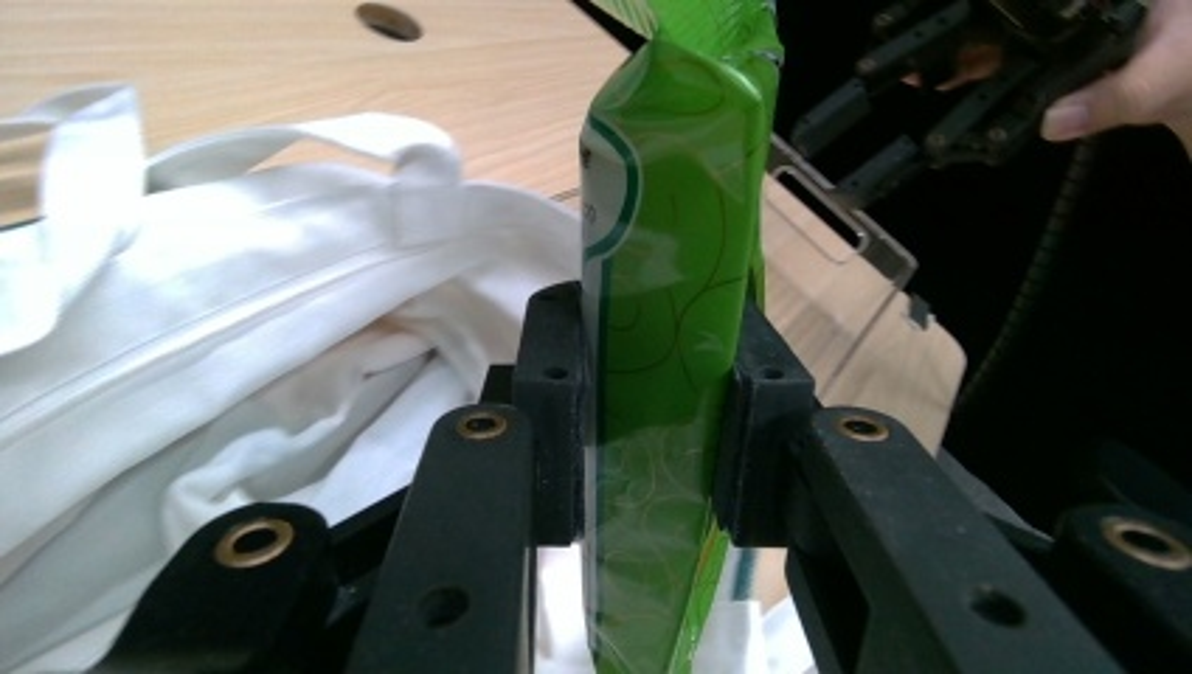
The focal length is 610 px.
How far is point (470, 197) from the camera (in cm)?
22.8
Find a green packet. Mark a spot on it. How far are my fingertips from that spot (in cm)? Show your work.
Where the fingertips would meet: pixel (650, 348), depth ≈ 11.2 cm
Green packet: pixel (676, 127), depth ≈ 7.1 cm
Forward = object depth - fingertip depth = 7.1 - 11.2 = -4.1 cm
Right of the fingertips ≈ -0.1 cm
Down from the fingertips ≈ -2.6 cm
Distance = sqrt(forward^2 + right^2 + down^2) = sqrt((-4.1)^2 + (-0.1)^2 + (-2.6)^2) = 4.9 cm
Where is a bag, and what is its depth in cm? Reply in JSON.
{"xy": [260, 315], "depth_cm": 20.5}
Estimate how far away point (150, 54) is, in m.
0.336
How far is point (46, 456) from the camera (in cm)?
16.4
